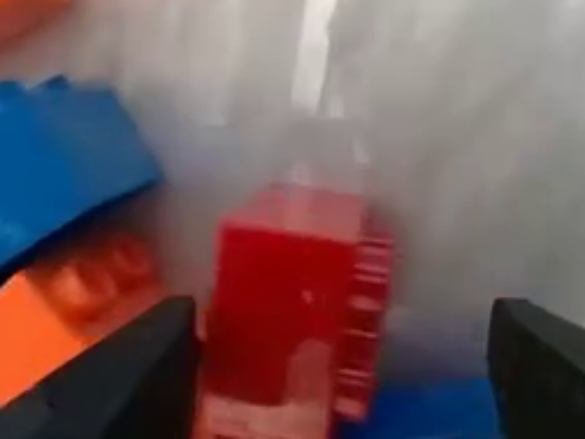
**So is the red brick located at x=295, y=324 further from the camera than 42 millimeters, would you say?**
Yes

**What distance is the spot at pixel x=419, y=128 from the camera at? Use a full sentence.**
The distance between the lens and the spot at pixel x=419, y=128 is 125 millimeters.

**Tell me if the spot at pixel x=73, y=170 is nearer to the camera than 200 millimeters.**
Yes

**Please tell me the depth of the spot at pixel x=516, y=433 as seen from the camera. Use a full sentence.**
The spot at pixel x=516, y=433 sits 98 millimeters from the camera.

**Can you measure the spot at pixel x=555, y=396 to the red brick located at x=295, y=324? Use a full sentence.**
The direct distance between the spot at pixel x=555, y=396 and the red brick located at x=295, y=324 works out to 33 millimeters.

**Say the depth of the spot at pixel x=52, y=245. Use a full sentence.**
Seen from the camera, the spot at pixel x=52, y=245 lies at a depth of 116 millimeters.

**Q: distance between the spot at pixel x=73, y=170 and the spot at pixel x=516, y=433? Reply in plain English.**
Straight-line distance, the spot at pixel x=73, y=170 to the spot at pixel x=516, y=433: 69 millimeters.

